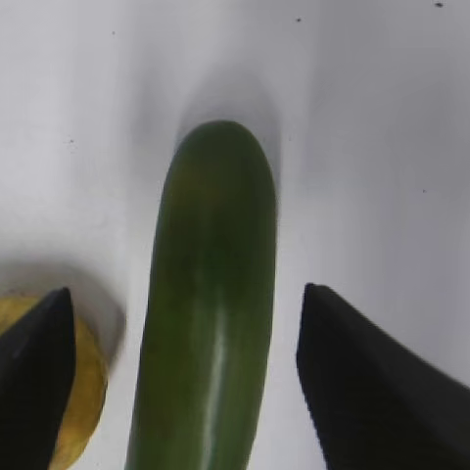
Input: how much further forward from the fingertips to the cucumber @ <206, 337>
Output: 20 mm
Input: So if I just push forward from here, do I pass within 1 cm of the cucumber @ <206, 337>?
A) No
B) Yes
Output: A)
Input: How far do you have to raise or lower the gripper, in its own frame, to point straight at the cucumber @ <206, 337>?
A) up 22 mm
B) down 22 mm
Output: B)
